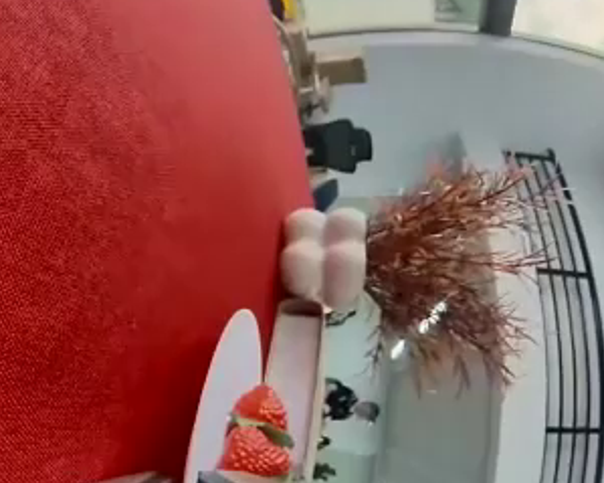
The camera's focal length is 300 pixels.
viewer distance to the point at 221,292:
16 centimetres
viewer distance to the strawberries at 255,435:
13 centimetres
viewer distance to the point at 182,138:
12 centimetres
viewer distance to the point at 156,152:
10 centimetres
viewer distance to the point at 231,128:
19 centimetres
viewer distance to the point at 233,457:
12 centimetres
